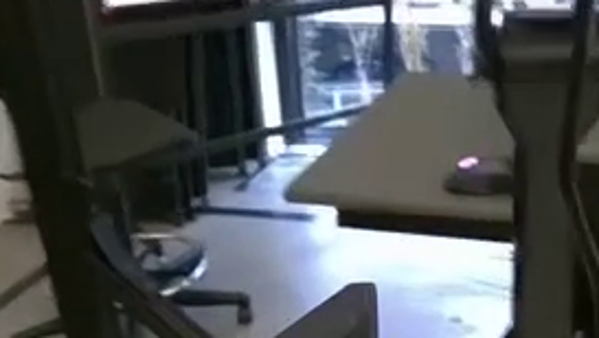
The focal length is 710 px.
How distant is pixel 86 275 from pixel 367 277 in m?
1.92

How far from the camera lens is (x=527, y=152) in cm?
42.9

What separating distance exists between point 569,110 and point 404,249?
224.4 cm

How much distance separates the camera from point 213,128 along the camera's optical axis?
3.03 meters

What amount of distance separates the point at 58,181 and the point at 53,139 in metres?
0.03

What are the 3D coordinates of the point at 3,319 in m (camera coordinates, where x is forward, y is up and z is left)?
(2.380, -0.465, 0.891)

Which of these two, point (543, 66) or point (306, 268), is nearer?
point (543, 66)

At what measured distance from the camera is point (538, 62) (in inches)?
15.94

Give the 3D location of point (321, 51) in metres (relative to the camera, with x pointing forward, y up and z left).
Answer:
(3.303, 0.535, -0.111)

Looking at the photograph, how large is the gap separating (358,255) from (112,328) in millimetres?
2029

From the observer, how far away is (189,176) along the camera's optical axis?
294.9cm

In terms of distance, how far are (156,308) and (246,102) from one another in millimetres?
2563

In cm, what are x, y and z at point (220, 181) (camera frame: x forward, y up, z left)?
(330.9, -5.6, 33.6)

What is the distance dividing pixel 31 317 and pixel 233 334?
2.105ft

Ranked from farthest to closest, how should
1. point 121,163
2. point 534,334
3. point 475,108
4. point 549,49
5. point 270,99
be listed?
point 270,99 → point 121,163 → point 475,108 → point 534,334 → point 549,49

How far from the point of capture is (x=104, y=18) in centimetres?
252.9

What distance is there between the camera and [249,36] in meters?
3.03

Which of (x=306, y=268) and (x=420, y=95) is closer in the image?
(x=420, y=95)

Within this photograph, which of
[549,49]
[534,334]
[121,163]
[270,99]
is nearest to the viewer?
[549,49]

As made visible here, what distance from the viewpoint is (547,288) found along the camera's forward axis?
1.519 ft

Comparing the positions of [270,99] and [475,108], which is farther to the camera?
[270,99]

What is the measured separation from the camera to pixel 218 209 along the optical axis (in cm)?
305.0

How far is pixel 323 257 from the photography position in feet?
8.55
